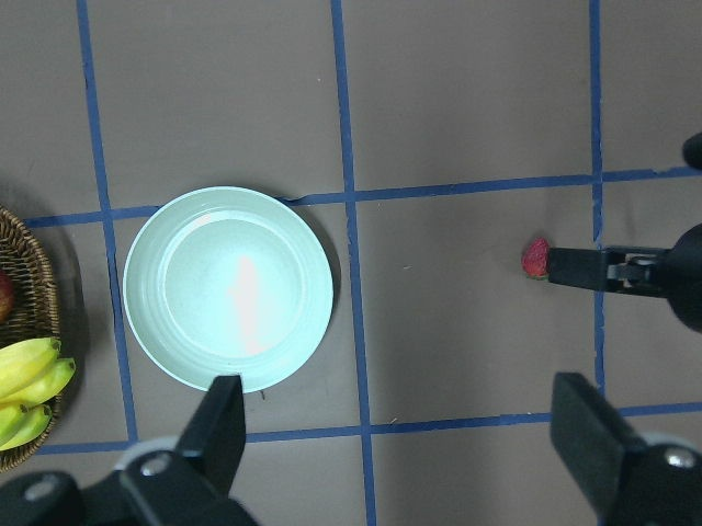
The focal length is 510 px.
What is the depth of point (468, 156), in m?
0.49
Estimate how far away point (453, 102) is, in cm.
48.5
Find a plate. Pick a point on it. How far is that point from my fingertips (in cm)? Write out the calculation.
Where the fingertips would meet: pixel (397, 385), depth ≈ 15.9 cm
Plate: pixel (227, 284), depth ≈ 50.0 cm
Ahead = object depth - fingertip depth = 50.0 - 15.9 = 34.1 cm
Right of the fingertips ≈ -14.1 cm
Down from the fingertips ≈ -1.6 cm
Total distance = √(ahead² + right² + down²) = √(34.1² + (-14.1)² + (-1.6)²) = 36.9 cm
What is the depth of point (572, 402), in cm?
13.0
